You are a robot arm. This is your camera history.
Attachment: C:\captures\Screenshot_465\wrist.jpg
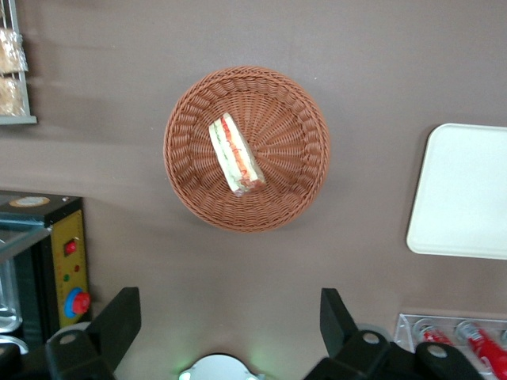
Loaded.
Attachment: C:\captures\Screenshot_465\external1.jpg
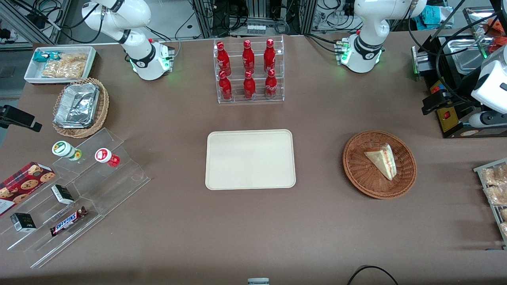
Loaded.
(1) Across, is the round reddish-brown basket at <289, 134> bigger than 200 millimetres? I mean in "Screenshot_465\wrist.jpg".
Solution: Yes.
